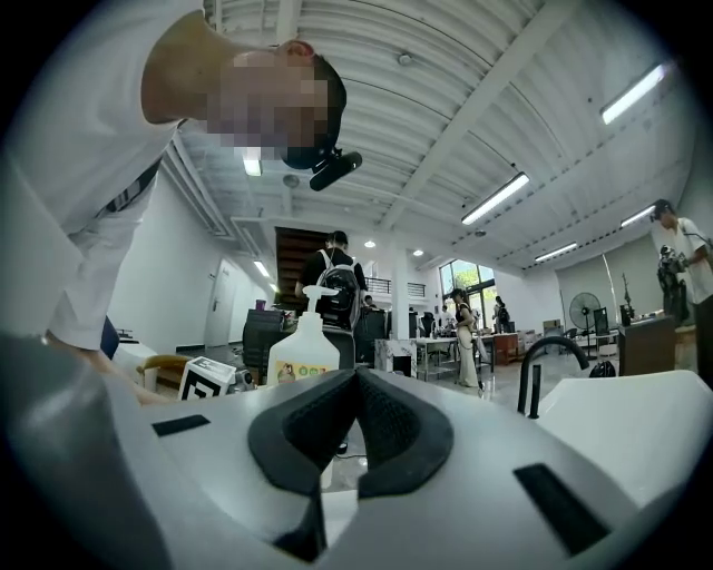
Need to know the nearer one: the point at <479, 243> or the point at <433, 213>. point at <433, 213>
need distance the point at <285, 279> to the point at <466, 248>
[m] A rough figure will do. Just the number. 4.4
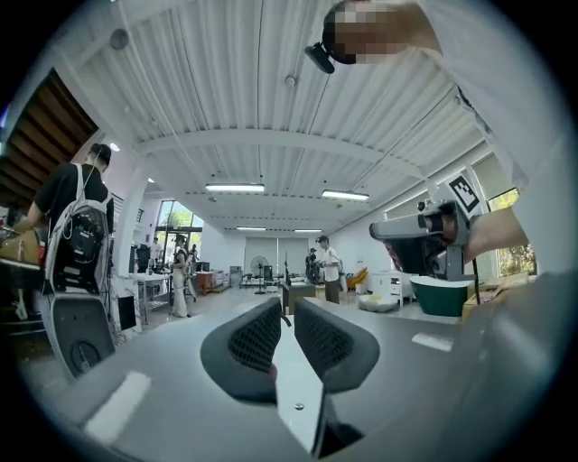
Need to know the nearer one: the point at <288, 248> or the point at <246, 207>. point at <246, 207>
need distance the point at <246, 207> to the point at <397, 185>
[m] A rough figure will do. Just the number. 4.4
